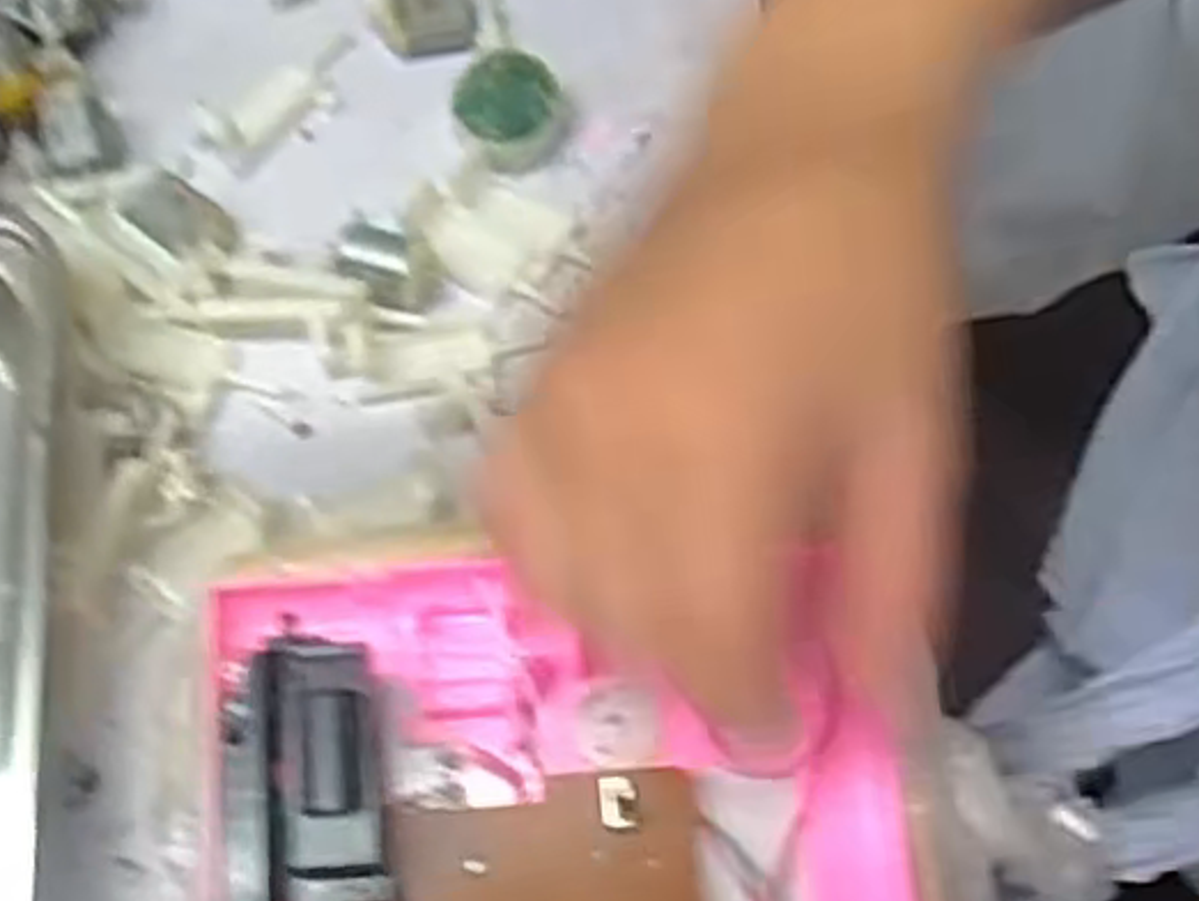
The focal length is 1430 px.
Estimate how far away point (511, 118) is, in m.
0.42
